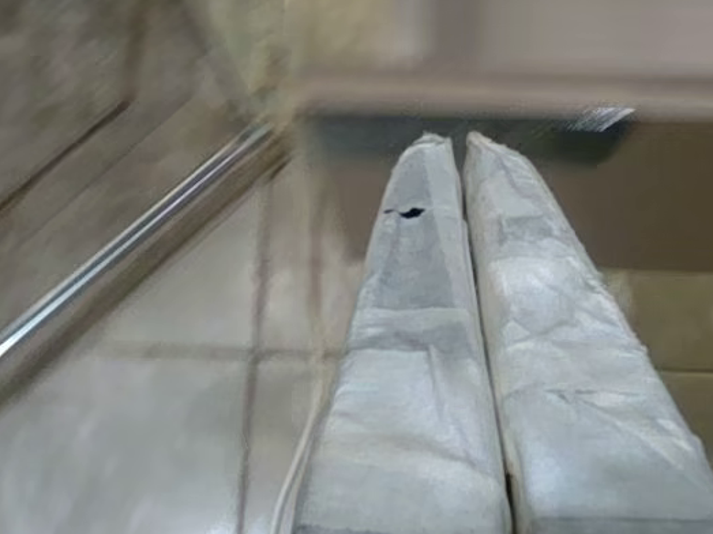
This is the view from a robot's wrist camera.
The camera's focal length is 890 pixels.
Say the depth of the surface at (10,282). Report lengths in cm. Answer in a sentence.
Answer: It's 66.9 centimeters away.
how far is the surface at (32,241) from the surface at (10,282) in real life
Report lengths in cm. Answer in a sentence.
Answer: That's roughly 3.4 centimeters.
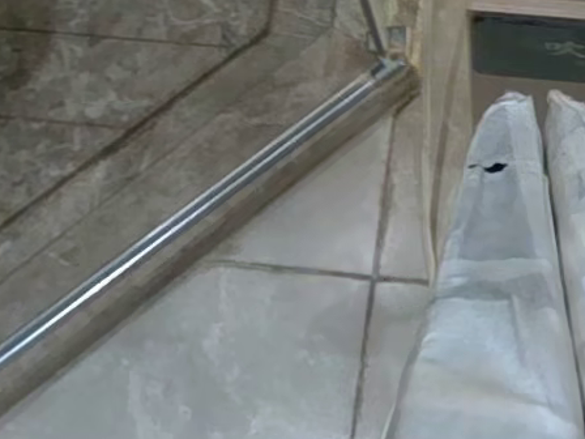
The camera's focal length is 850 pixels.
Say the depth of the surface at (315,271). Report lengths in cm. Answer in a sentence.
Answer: It's 68.3 centimeters away.
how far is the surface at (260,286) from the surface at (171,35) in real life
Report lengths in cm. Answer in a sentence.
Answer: That's roughly 22.2 centimeters.
